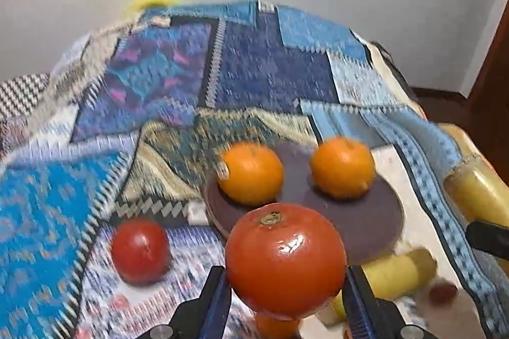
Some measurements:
Between the large red tomato at 286,256 and the small orange at 342,164, the nearer to the camera turns out to be the large red tomato.
Edge to edge, the small orange at 342,164 spans 6.6 centimetres.
Measured across, the large red tomato at 286,256 comes to 4.3 centimetres.
In this image, the depth of the patchwork cloth at 109,139 is roughly 35.4 centimetres.
